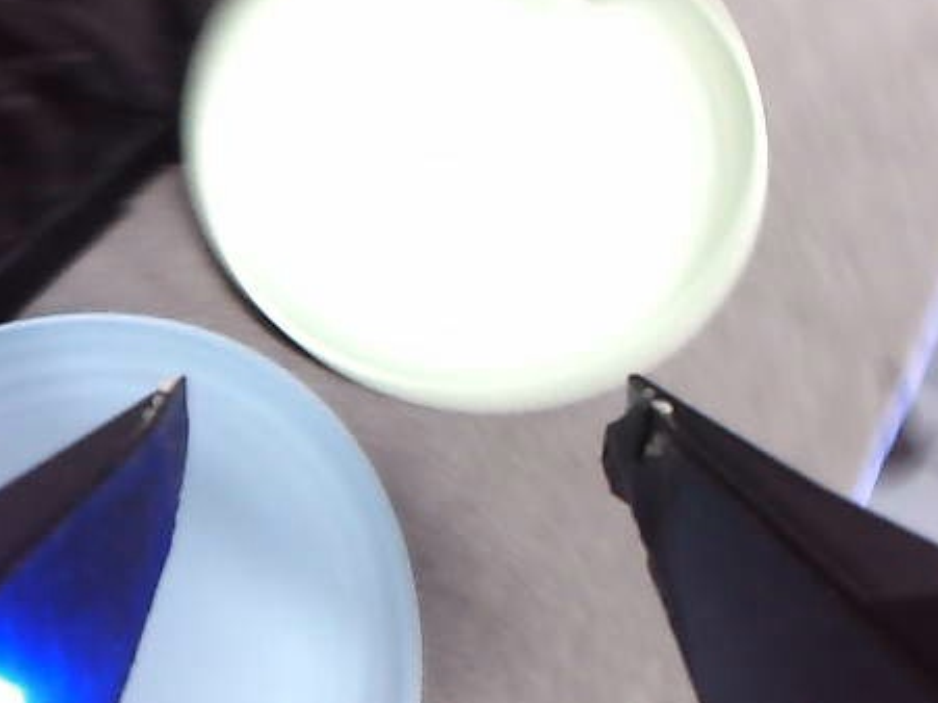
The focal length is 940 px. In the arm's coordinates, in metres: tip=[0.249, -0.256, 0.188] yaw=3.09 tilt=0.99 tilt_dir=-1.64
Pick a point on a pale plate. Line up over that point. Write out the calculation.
Pale plate: at (477, 171)
Spot straight below the gripper: (389, 660)
Offset right in the picture ≈ 0.032 m
Offset up in the picture ≈ 0.174 m
Picture right, in the arm's axes = (cos(yaw), sin(yaw)) = (cos(3.09), sin(3.09)) = (-0.999, 0.052)
Picture up, in the arm's axes = (-sin(yaw), cos(yaw)) = (-0.052, -0.999)
Move = offset right × picture right + offset up × picture up = 0.032 × (-0.999, 0.052) + 0.174 × (-0.052, -0.999) = (-0.041, -0.172) m
Goal = tip + move = (0.249, -0.256) + (-0.041, -0.172) = (0.208, -0.428) m
Length of the move = √((-0.041)² + (-0.172)²) = 0.177 m
Lined up before the move (within 0.02 m)? 0.177 ≥ 0.02, so no
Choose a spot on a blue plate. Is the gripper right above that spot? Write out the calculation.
Blue plate: at (288, 608)
Spot straight below the gripper: (389, 660)
Offset right in the picture ≈ -0.030 m
Offset up in the picture ≈ 0.015 m
Picture right, in the arm's axes = (cos(yaw), sin(yaw)) = (cos(3.09), sin(3.09)) = (-0.999, 0.052)
Picture up, in the arm's axes = (-sin(yaw), cos(yaw)) = (-0.052, -0.999)
Move = offset right × picture right + offset up × picture up = -0.030 × (-0.999, 0.052) + 0.015 × (-0.052, -0.999) = (0.029, -0.017) m
Goal = tip + move = (0.249, -0.256) + (0.029, -0.017) = (0.278, -0.273) m
Length of the move = √(0.029² + (-0.017)²) = 0.034 m
Lined up (within 0.02 m)? 0.034 ≥ 0.02, so no
